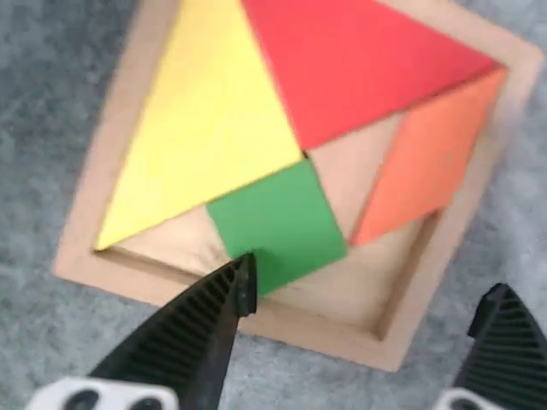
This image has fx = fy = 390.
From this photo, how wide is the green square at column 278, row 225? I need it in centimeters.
3.9 cm.

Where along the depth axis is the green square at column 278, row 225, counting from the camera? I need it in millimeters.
136 mm.

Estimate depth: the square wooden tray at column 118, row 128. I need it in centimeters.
12.4 cm.

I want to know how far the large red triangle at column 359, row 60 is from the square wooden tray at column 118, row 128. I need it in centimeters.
8.3 cm.

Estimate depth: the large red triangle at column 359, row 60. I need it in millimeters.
131 mm.

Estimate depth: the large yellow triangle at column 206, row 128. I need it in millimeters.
128 mm.

